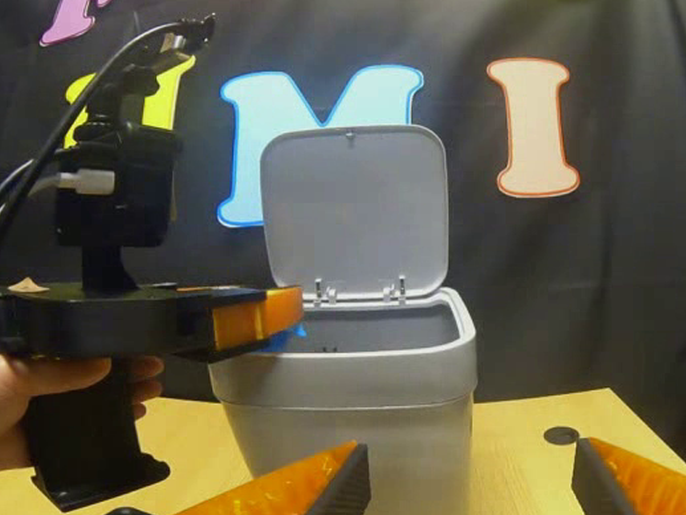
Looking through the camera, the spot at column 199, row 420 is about 64.5 cm away.
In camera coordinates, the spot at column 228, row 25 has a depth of 69.1 cm.
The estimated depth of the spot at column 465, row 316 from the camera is 33.6 cm.
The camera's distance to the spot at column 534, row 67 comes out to 64.2 cm.
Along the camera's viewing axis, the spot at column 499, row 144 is 66.0 cm out.
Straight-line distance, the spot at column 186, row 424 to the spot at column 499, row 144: 75.6 cm.
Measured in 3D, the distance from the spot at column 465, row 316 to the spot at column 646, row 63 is 73.5 cm.
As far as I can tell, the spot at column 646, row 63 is 59.1 cm from the camera.
